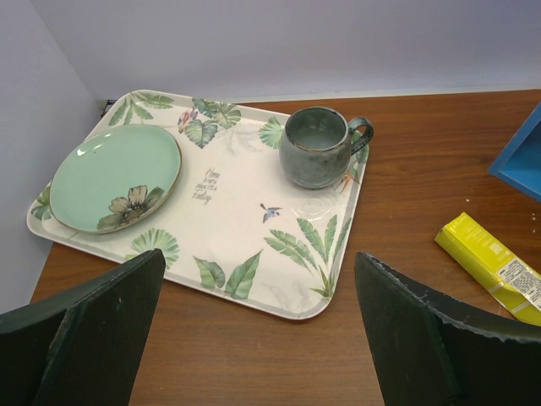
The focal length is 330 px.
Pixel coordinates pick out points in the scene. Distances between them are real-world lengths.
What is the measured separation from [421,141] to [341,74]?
181mm

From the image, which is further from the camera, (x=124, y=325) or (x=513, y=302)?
(x=513, y=302)

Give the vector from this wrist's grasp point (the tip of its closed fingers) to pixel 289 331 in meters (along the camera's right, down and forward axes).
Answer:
(0.024, 0.119, 0.228)

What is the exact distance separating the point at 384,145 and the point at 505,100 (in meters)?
0.238

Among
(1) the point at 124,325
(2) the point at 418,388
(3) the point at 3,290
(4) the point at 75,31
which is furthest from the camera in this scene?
(4) the point at 75,31

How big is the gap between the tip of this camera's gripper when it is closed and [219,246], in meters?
0.293

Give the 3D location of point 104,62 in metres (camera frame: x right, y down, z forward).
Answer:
(-0.298, -0.249, 0.566)

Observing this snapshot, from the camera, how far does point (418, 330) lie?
84 mm

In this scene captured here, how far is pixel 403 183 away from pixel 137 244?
0.380 meters

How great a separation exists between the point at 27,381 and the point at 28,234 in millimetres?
505

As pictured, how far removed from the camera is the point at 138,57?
55.7 centimetres

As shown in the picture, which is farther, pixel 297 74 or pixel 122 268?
pixel 297 74

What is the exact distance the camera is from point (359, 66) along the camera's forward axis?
0.557 metres

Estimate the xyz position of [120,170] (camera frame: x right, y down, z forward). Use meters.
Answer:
(-0.237, -0.054, 0.500)

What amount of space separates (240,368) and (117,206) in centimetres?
27.7

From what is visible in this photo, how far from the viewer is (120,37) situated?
0.528 m

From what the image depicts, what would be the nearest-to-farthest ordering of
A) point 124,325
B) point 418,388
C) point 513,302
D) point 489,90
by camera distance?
point 418,388 → point 124,325 → point 513,302 → point 489,90

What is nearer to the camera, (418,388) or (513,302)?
(418,388)

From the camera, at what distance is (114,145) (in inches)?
20.68

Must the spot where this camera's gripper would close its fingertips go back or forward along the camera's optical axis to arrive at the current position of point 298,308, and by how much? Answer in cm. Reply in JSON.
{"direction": "forward", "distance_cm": 23.7}

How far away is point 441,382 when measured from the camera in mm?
73

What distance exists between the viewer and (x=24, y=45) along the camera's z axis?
471mm

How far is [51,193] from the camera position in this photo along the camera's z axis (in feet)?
1.547

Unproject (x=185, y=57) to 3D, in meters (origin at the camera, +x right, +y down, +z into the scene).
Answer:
(-0.153, -0.250, 0.555)

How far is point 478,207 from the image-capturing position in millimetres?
445

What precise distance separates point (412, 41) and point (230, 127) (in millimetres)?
321

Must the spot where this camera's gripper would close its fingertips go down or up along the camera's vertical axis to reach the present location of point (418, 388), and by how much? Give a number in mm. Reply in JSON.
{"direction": "down", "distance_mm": 23}
